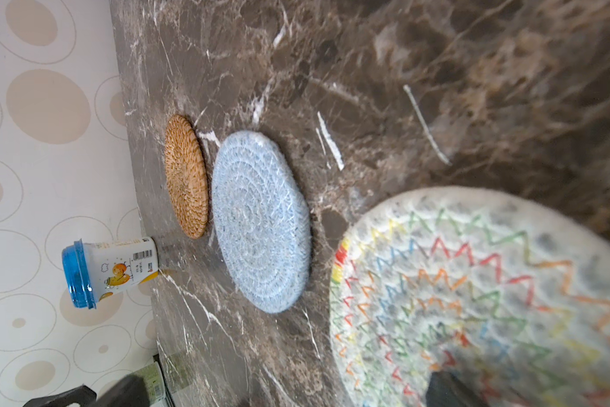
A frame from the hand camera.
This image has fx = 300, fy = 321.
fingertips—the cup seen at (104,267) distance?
The cup seen at (104,267) is 408 millimeters away.

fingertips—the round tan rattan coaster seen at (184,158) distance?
The round tan rattan coaster seen at (184,158) is 218 millimeters away.

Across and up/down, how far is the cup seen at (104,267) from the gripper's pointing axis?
The sideways and vertical offset from the gripper's axis to the cup seen at (104,267) is 251 millimeters left and 154 millimeters down.

